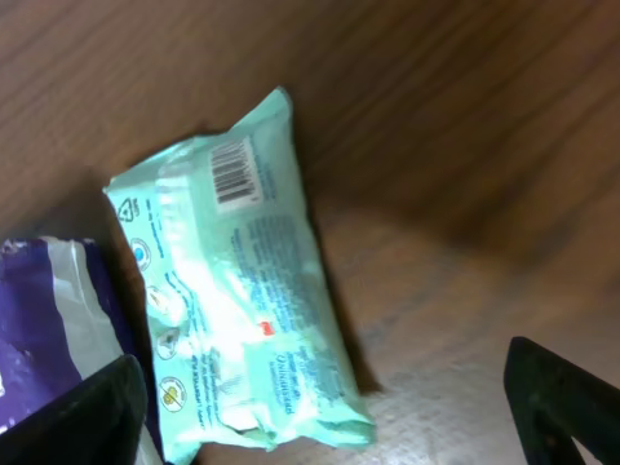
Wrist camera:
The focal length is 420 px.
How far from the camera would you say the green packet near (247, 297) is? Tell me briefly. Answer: Maybe 14.5 cm.
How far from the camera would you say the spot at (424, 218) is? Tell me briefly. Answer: Maybe 15.1 cm.
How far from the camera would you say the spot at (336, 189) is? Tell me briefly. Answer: Maybe 16.1 cm.
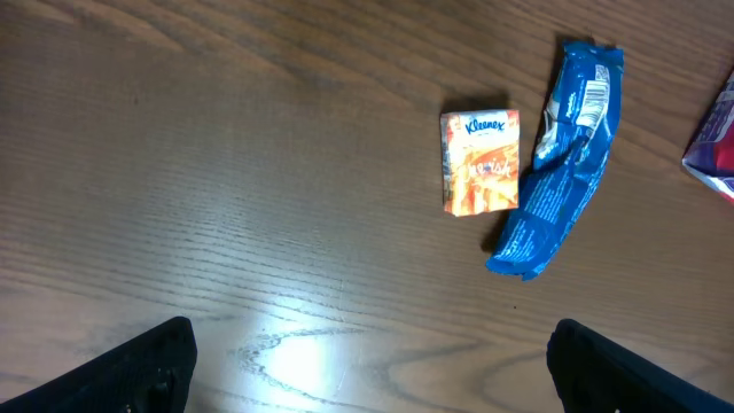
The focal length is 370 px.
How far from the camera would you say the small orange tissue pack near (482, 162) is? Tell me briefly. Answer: Maybe 26.7 cm.
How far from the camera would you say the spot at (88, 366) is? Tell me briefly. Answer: Maybe 6.7 cm.
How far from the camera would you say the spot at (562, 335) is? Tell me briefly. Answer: Maybe 9.0 cm.
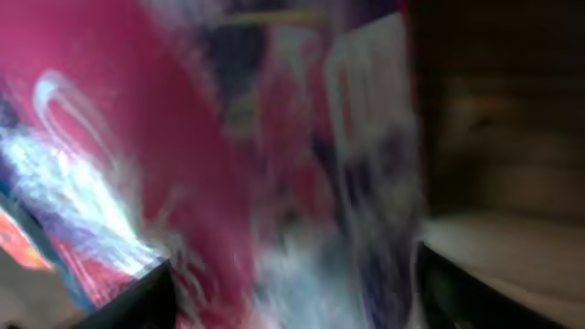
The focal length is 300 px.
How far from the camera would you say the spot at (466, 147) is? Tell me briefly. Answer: Maybe 8.7 cm.
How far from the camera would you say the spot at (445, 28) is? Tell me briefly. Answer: Maybe 7.6 cm.
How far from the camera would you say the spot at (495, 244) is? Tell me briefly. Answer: Maybe 9.7 cm.
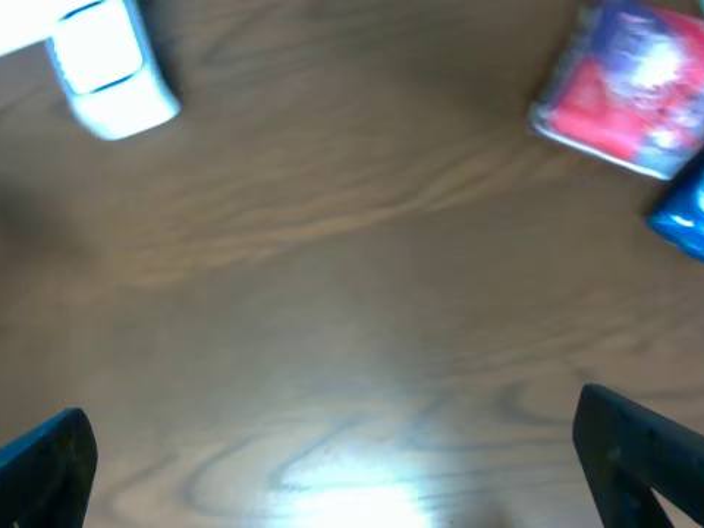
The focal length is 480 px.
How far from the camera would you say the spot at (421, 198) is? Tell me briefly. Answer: Maybe 48.8 cm.
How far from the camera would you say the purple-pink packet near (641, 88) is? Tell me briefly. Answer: Maybe 41.5 cm.
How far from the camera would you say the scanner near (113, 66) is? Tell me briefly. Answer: Maybe 47.0 cm.
